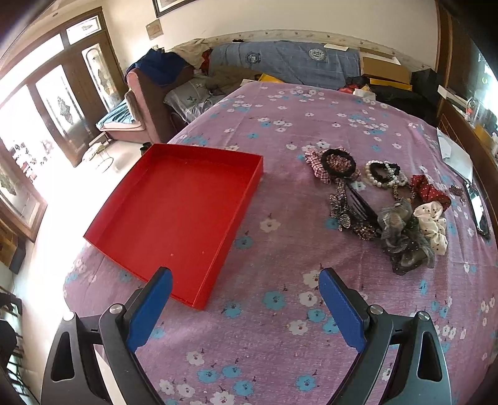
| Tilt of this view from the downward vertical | 38 deg |
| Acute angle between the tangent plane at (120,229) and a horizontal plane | 3 deg |
